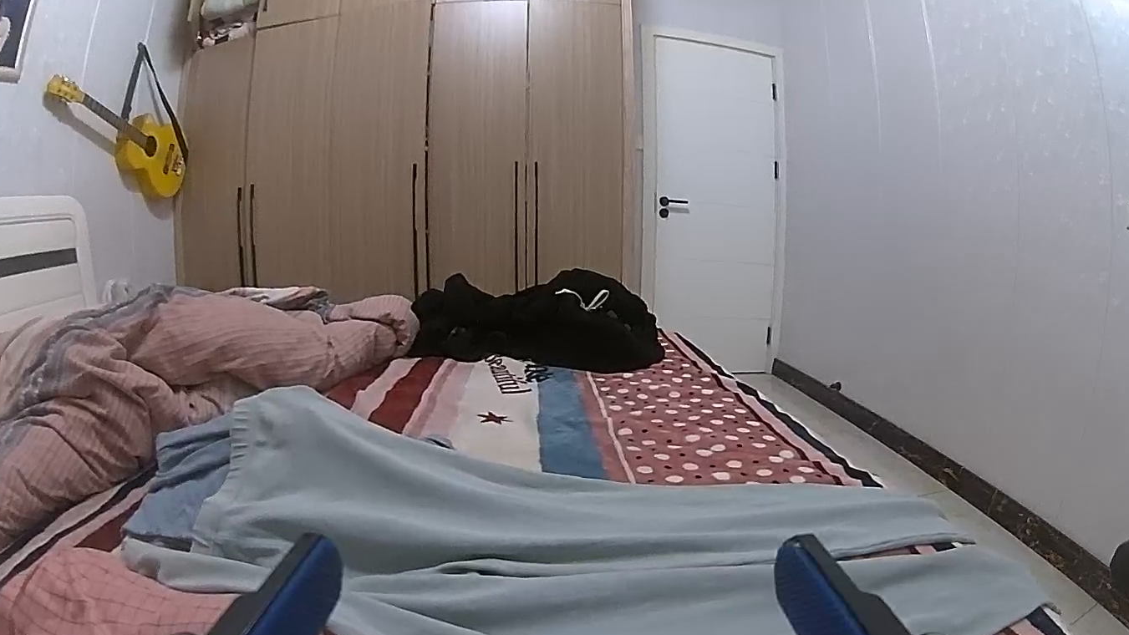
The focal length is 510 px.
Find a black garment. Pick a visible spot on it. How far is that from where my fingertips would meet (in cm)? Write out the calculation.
Where the fingertips would meet: pixel (559, 521), depth ≈ 13.1 cm
Black garment: pixel (574, 321), depth ≈ 107.8 cm
Forward = object depth - fingertip depth = 107.8 - 13.1 = 94.7 cm
Right of the fingertips ≈ 3.0 cm
Down from the fingertips ≈ -17.7 cm
Total distance = √(forward² + right² + down²) = √(94.7² + 3.0² + (-17.7)²) = 96.4 cm
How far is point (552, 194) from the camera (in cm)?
205.9
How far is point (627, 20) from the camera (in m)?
1.835
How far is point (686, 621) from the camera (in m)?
0.354
